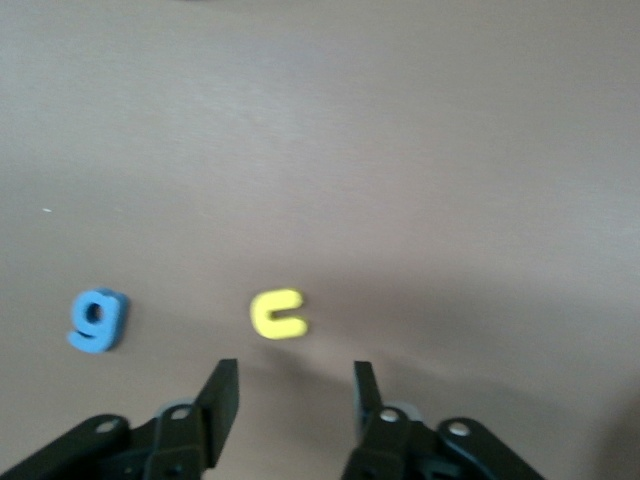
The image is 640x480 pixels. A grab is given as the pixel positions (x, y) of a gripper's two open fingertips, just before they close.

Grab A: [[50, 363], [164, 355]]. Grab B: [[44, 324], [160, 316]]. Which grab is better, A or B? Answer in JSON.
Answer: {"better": "B", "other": "slips"}

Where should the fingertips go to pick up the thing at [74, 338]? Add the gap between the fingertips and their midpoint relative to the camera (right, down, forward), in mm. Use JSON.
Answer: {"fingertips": [[61, 308], [142, 329]], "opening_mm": 46, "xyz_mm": [-117, 41, 203]}

